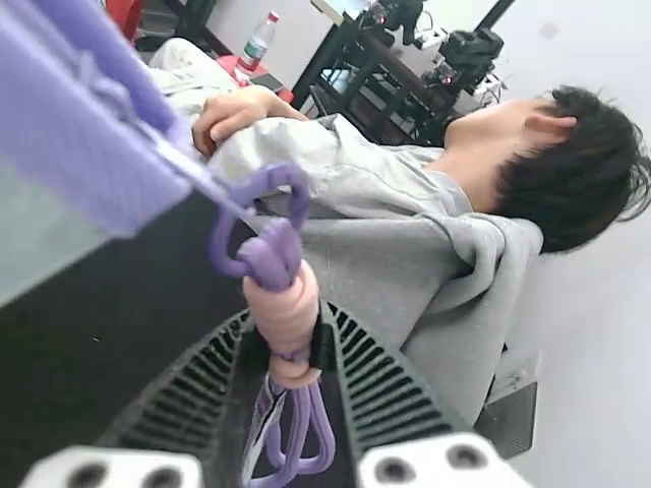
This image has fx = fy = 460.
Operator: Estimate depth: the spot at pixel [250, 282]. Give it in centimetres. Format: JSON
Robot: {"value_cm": 11.0}
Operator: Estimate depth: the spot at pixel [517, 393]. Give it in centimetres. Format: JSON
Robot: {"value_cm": 121.7}
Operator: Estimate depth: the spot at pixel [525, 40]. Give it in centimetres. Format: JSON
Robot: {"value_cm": 179.3}
